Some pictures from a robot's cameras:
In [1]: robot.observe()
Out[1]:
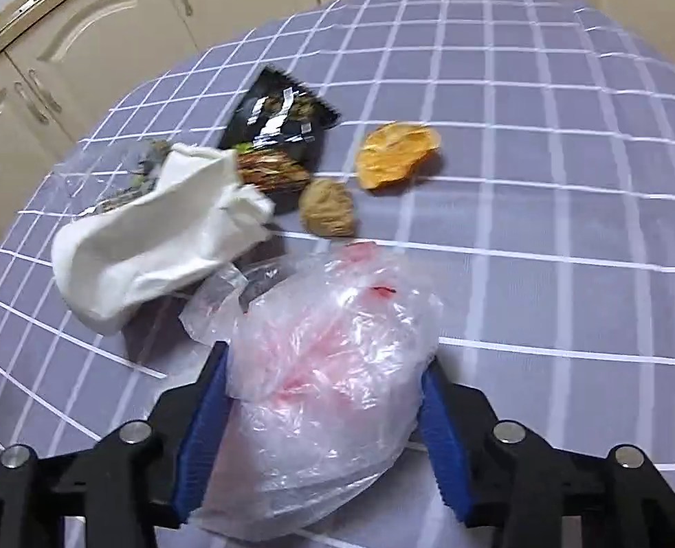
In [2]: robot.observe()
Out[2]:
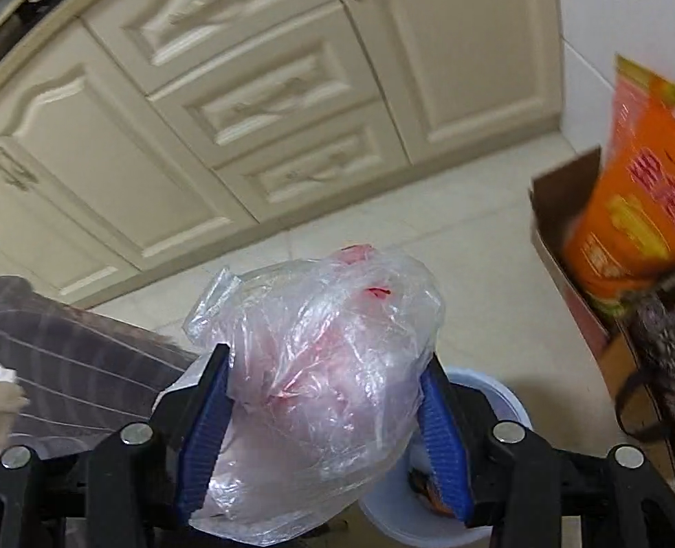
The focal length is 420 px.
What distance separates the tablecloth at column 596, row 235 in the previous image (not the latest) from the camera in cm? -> 14.9 cm
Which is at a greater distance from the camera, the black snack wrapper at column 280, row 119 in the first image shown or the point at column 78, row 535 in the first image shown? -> the black snack wrapper at column 280, row 119 in the first image shown
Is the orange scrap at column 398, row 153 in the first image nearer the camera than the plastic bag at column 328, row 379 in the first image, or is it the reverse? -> the plastic bag
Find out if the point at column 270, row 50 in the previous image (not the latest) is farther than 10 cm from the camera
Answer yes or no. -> yes
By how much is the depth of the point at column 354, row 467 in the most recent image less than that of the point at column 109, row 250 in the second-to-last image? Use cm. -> 4.3 cm
